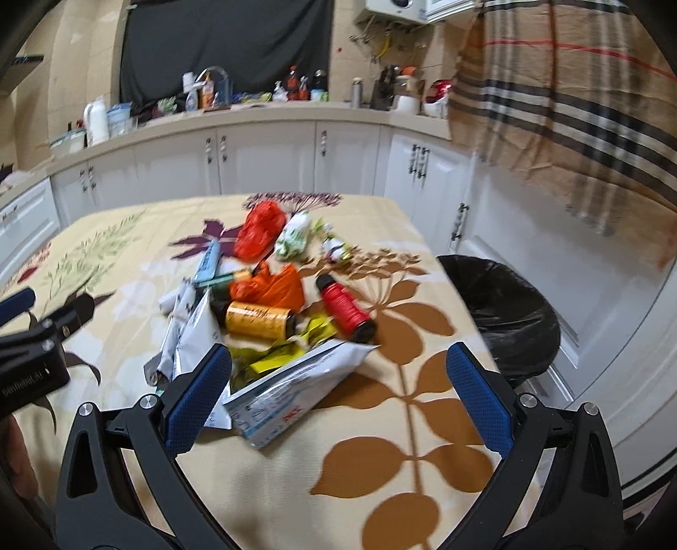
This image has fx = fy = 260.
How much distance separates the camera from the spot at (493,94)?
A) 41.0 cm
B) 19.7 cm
A)
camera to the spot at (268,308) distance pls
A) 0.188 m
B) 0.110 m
A)
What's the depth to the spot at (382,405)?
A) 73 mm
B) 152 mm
B)
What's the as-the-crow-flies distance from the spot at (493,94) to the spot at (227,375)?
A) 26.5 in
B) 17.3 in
A)
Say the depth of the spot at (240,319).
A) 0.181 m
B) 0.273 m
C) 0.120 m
A)
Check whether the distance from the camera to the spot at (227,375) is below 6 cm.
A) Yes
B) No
B)
